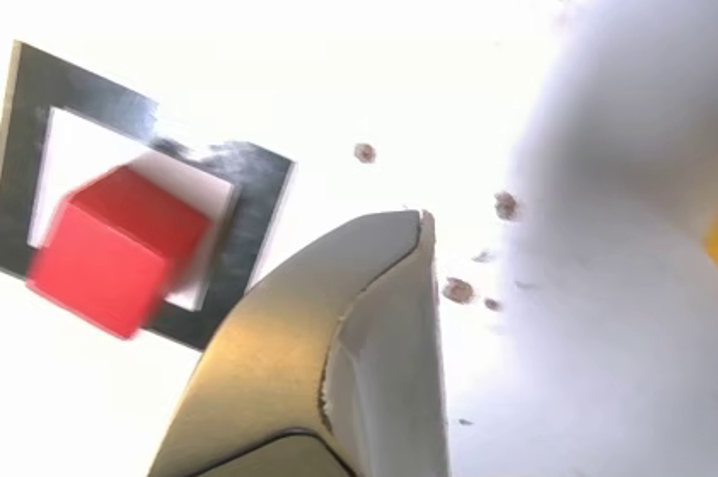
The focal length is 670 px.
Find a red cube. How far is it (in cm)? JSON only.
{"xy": [121, 239], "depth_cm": 22.0}
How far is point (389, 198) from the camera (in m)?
0.249
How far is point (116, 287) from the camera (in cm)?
22.8
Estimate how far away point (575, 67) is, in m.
0.224
